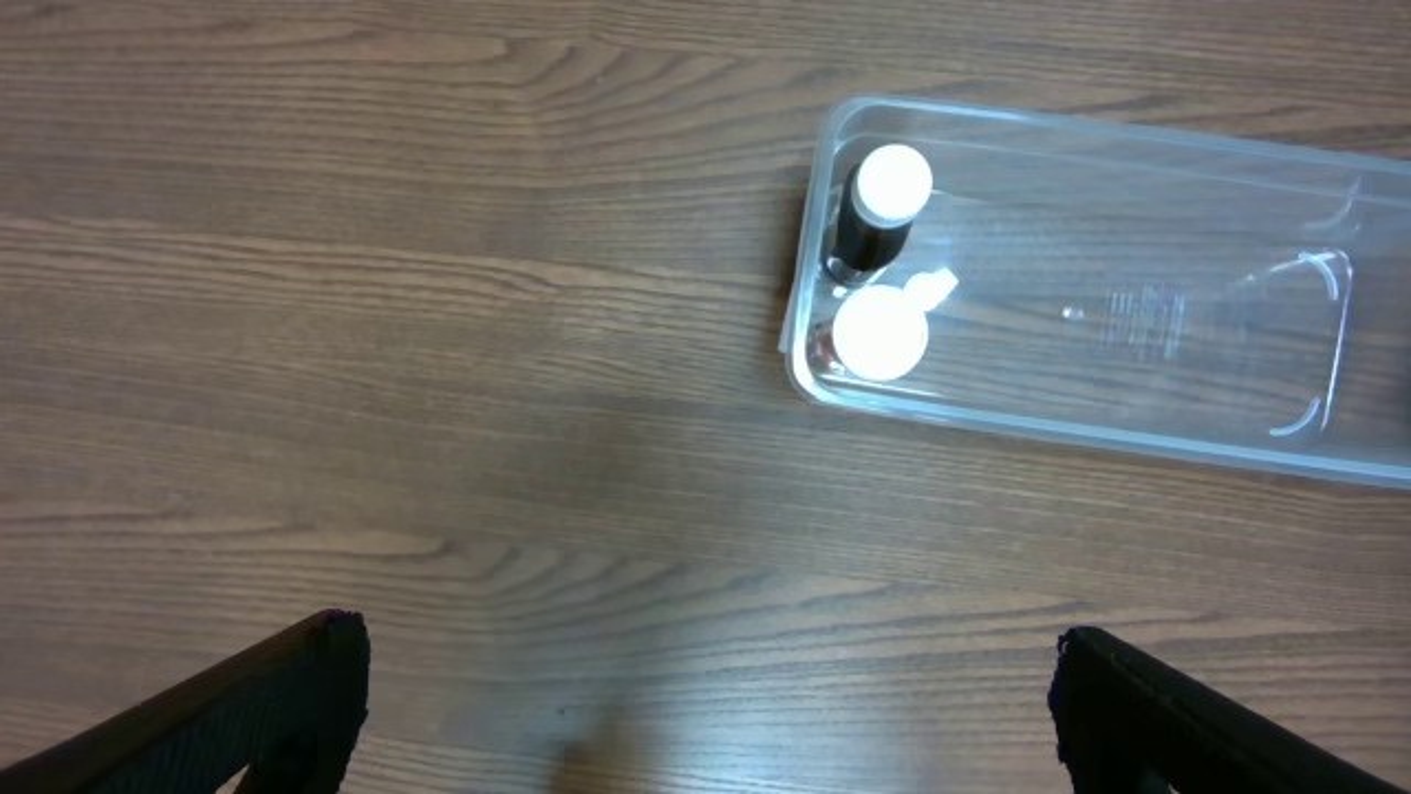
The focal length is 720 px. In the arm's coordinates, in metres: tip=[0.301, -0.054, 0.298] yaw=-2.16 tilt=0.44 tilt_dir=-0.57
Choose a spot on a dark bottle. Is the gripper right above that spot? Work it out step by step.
Dark bottle: at (889, 179)
Going straight down, the gripper lands at: (711, 451)
Gap right in the image ≈ 0.070 m
Gap up in the image ≈ 0.119 m
Image right, in the arm's axes = (cos(yaw), sin(yaw)) = (cos(-2.16), sin(-2.16)) = (-0.556, -0.831)
Image up, in the arm's axes = (-sin(yaw), cos(yaw)) = (0.831, -0.556)
Move = gap right × image right + gap up × image up = 0.070 × (-0.556, -0.831) + 0.119 × (0.831, -0.556) = (0.060, -0.124) m
Target = tip + move = (0.301, -0.054) + (0.060, -0.124) = (0.361, -0.178) m
Distance to move = √(0.060² + (-0.124)²) = 0.138 m
Lined up (within 0.02 m)? 0.138 ≥ 0.02, so no
